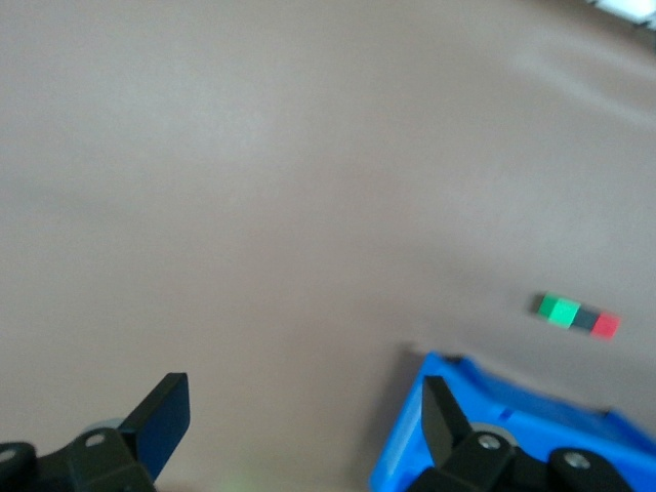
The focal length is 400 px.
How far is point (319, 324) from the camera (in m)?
0.62
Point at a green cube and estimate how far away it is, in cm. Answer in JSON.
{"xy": [559, 310], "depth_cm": 58.3}
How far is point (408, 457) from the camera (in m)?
0.59
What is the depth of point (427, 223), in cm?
59.6
